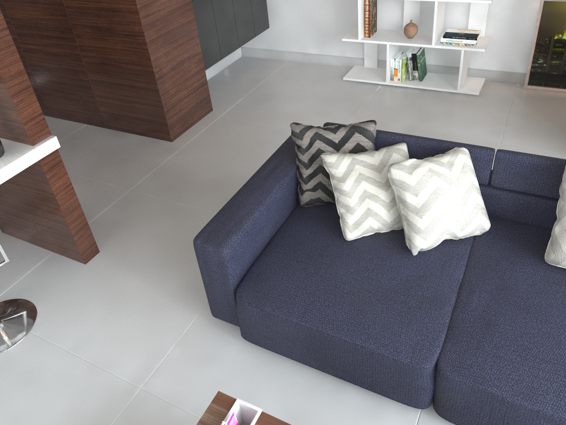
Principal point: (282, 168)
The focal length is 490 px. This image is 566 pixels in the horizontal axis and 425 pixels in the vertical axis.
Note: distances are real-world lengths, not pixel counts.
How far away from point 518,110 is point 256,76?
2.30 m

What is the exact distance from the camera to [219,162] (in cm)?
342

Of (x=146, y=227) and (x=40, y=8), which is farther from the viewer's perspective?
(x=40, y=8)

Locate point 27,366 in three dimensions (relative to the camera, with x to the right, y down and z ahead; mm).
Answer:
(-1131, 873, 2165)

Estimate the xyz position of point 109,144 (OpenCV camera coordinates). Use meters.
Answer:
(-1.35, -0.19, 3.81)

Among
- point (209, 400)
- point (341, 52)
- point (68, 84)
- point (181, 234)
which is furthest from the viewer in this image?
point (341, 52)

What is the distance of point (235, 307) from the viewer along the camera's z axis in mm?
2110

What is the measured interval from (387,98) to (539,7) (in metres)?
1.27

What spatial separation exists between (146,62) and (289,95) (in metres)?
1.31

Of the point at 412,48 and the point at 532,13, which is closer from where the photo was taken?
the point at 532,13

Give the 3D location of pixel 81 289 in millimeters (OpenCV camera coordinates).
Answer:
(-1042, 624, 2524)

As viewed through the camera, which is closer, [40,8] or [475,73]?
[40,8]

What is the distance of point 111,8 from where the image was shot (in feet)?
10.8

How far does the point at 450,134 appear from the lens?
344 cm

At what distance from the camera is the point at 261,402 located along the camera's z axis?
1.92 metres

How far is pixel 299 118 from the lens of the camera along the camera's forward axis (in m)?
3.85

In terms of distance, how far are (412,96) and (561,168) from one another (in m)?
2.06

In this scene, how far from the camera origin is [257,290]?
200cm

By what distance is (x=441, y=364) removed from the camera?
166 centimetres

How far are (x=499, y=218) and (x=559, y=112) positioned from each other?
5.90 ft

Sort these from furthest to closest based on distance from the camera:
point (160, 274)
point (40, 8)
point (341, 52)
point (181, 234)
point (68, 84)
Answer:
point (341, 52)
point (68, 84)
point (40, 8)
point (181, 234)
point (160, 274)

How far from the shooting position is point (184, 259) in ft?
8.66

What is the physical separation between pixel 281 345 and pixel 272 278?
10.6 inches
